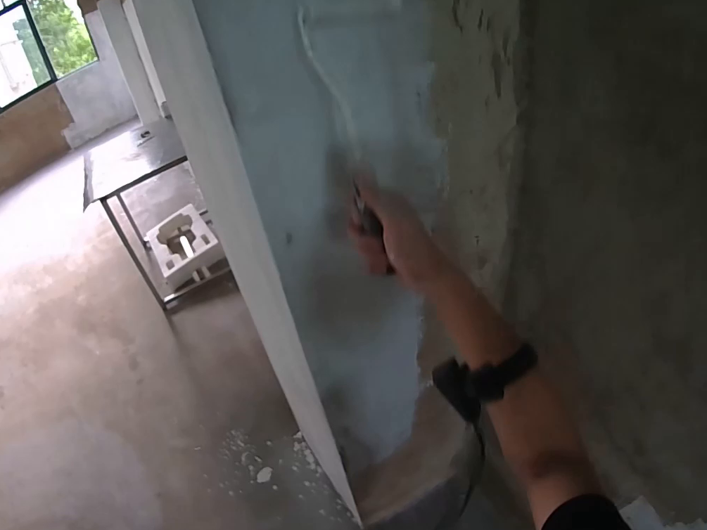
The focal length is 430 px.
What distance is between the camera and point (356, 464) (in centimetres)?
96.4

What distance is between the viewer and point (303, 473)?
5.256 ft

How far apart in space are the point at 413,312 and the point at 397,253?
311mm

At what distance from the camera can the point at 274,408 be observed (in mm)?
1874

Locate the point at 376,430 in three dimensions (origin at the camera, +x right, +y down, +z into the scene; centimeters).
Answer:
(5.5, 35.4, 88.3)

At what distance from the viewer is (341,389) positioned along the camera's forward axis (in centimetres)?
71.7

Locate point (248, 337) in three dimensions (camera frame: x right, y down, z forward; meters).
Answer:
(-0.520, 0.361, 2.099)

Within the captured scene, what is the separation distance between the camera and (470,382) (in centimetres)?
42.8

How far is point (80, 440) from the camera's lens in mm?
1714

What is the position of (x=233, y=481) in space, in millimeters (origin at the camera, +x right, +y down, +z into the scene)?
(-488, 904, 1598)

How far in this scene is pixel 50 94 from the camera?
4841 mm

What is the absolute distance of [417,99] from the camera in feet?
1.612

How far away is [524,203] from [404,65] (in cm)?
37.0

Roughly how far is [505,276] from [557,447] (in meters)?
0.513

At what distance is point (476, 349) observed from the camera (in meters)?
0.416

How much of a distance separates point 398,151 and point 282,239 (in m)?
0.180
